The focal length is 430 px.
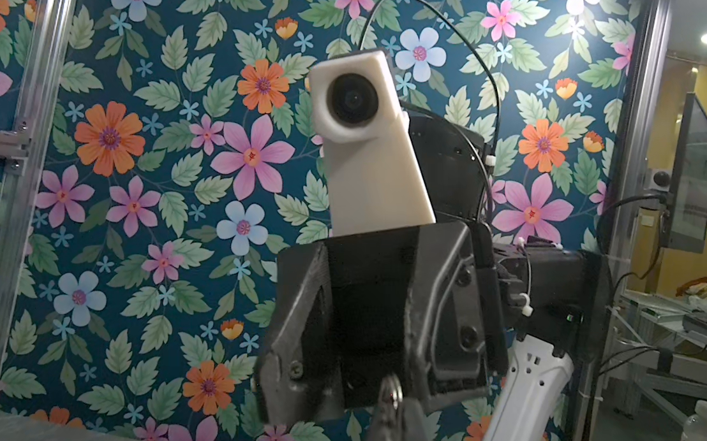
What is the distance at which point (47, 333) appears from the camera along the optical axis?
828mm

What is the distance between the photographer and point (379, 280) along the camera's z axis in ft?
0.649

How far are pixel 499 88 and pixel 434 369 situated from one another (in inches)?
25.92

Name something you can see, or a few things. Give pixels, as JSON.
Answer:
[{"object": "small split ring", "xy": [392, 389]}]

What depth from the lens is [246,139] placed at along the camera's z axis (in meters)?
0.771

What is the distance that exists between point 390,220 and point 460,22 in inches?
25.14

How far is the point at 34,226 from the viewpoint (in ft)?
2.679

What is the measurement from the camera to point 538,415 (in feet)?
1.520

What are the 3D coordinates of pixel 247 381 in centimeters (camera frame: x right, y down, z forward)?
(-18.0, 26.1, 80.5)

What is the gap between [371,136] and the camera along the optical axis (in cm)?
19.0

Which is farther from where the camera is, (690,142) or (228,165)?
(228,165)

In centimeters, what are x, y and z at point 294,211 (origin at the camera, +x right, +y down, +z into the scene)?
(-10.0, -1.8, 77.5)

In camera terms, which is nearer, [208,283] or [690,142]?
[690,142]

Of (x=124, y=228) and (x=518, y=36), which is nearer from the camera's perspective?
(x=518, y=36)

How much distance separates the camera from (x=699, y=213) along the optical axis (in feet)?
2.134

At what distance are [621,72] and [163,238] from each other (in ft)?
2.808

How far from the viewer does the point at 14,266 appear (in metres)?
0.811

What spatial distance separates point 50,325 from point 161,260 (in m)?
0.217
